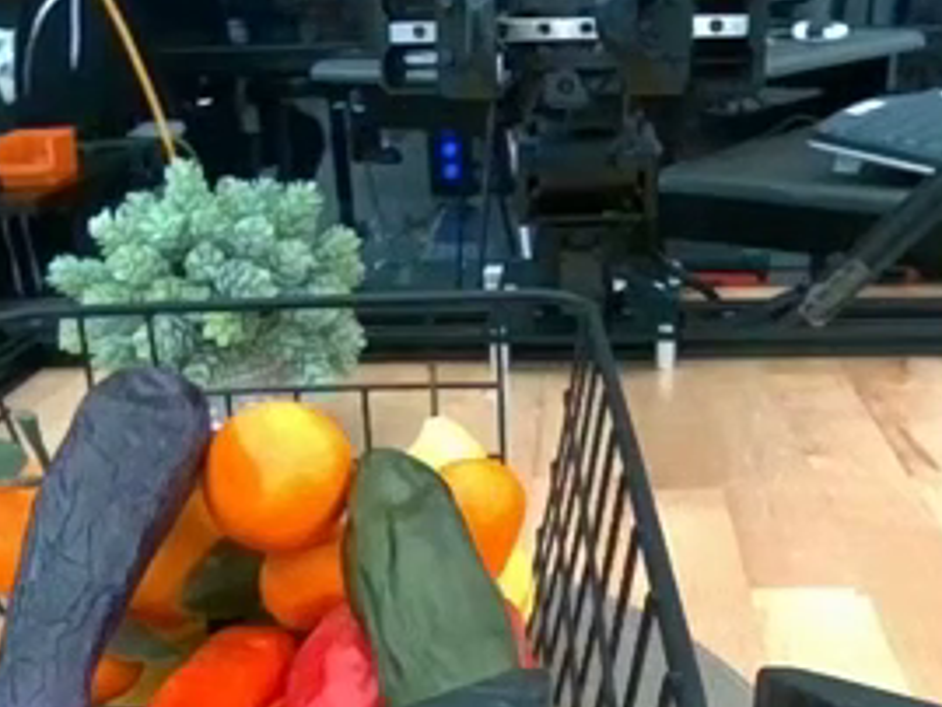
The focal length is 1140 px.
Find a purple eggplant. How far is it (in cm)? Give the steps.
Pixel: (96, 551)
Endpoints: (18, 563), (126, 605)
Size in pixels = √((126 - 18)² + (605 - 563)²) = 116 px
Actual size ≈ 2.7 cm
Distance from the camera = focal length × actual size / size in pixels = 1140 × 2.7 / 116 = 26.5 cm
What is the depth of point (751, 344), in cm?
71.5
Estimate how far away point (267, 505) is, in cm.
28.8
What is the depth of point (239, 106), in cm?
299.3
